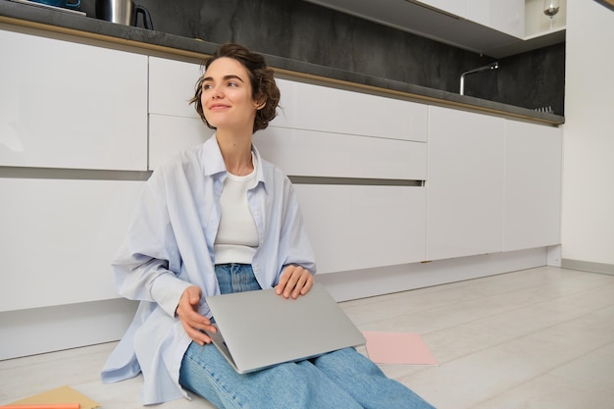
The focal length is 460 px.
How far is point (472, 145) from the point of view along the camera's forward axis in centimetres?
236

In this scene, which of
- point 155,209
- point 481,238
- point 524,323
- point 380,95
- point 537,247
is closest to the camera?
point 155,209

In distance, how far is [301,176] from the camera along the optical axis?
68.6 inches

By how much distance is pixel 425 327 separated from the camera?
1.63 meters

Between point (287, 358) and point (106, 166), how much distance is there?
2.56ft

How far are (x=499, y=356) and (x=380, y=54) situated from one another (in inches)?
78.2

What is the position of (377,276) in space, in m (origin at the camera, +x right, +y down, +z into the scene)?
(0.32, 0.33, 2.09)

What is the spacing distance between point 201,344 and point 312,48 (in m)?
1.90

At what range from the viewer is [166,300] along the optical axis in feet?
3.51

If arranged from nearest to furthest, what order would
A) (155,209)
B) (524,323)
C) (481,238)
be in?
1. (155,209)
2. (524,323)
3. (481,238)

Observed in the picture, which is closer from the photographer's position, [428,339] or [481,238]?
[428,339]

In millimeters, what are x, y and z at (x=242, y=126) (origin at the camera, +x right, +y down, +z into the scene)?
(-180, -220, 1277)

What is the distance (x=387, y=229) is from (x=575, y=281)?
48.6 inches

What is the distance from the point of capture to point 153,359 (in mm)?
1047

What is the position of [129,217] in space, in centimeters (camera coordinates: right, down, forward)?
(-53, 4, 137)

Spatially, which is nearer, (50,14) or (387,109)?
(50,14)

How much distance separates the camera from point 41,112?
1.22 meters

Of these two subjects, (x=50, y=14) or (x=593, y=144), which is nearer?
(x=50, y=14)

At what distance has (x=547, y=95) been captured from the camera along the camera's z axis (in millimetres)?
3164

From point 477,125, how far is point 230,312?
1.84 m

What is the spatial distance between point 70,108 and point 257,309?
0.77 m

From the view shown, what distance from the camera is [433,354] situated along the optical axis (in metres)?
1.37

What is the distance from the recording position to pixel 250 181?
1296 millimetres
